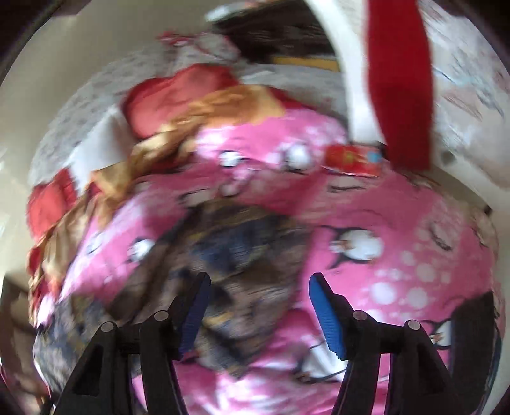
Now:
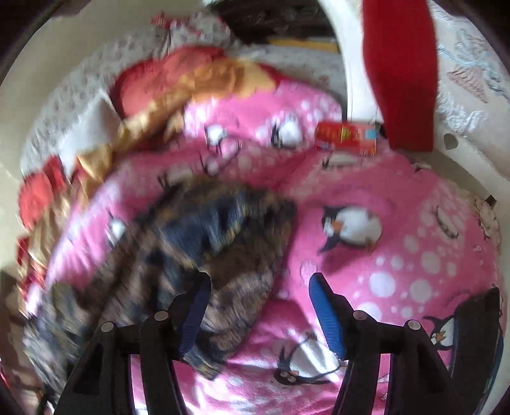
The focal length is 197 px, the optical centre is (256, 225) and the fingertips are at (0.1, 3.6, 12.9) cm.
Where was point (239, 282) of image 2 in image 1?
[260, 294]
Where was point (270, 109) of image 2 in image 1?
[280, 134]
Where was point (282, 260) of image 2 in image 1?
[297, 275]
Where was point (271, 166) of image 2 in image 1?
[283, 189]
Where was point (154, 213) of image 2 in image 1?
[181, 233]
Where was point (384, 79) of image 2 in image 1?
[384, 103]
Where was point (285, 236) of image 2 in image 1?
[299, 254]
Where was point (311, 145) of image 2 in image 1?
[319, 168]
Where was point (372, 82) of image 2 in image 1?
[373, 104]
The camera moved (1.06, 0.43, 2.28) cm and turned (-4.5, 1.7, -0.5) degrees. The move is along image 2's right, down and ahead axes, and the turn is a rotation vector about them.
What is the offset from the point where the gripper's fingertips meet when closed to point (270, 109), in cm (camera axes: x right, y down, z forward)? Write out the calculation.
In image 1: (280, 134)
Lens distortion: too large to triangulate
Depth by eye ≈ 24.1 cm
Right of the camera ≈ 2.0 cm
Down from the camera ≈ -16.3 cm
From the fingertips = (right, down, depth) - fingertips = (2.0, -16.3, 24.1) - (0.1, 3.6, 12.9) = (1.9, -19.9, 11.2) cm
Between the fingers? no
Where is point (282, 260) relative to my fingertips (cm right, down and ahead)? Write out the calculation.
In image 1: (297, 275)
Lens distortion: small
With the camera's turn undone = (297, 275) rotated by (4.5, -1.7, 0.5) degrees = (290, 259)
Parallax in x = 290 - 282 = 8 px, too small to triangulate
Depth by eye ≈ 13.7 cm
Right of the camera = (x - centre x) · depth / focal length = (282 - 256) · 13.7 / 197 = 1.8 cm
Down from the camera = (y - centre y) · depth / focal length = (260 - 225) · 13.7 / 197 = 2.4 cm
From the fingertips = (right, down, depth) - fingertips = (1.8, 2.4, 13.7) - (0.1, 3.6, 12.9) = (1.7, -1.2, 0.8) cm
Between the fingers? maybe
